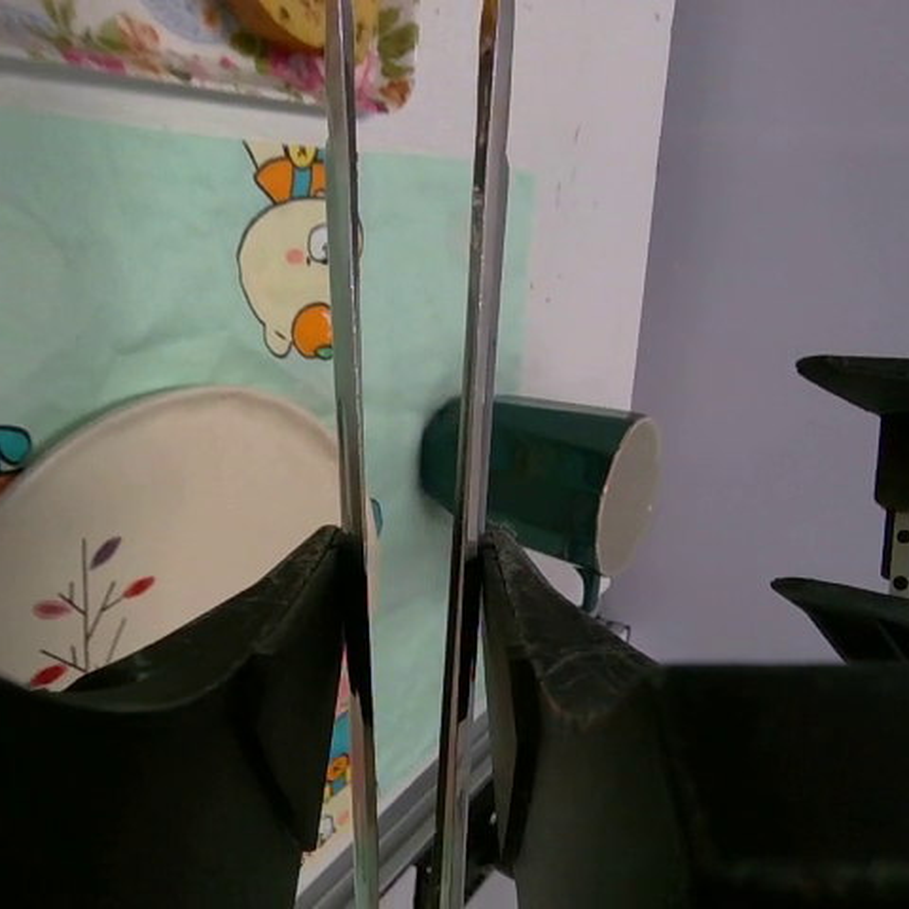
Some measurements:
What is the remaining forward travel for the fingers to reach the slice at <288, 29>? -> 204 mm
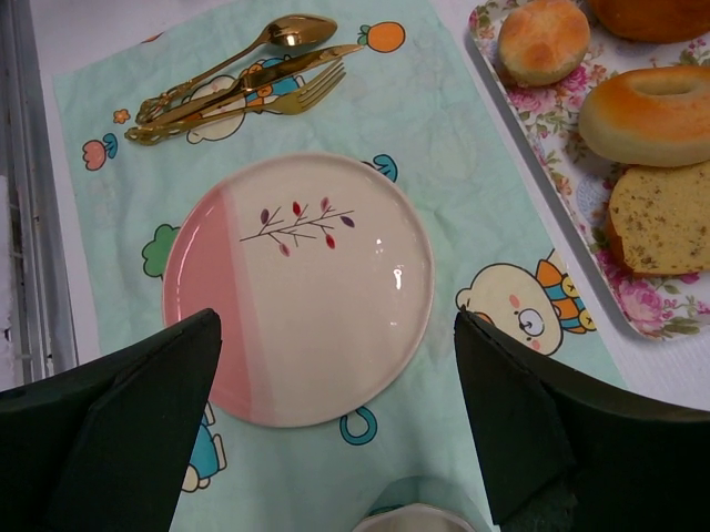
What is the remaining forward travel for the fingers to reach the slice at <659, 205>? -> 133 mm
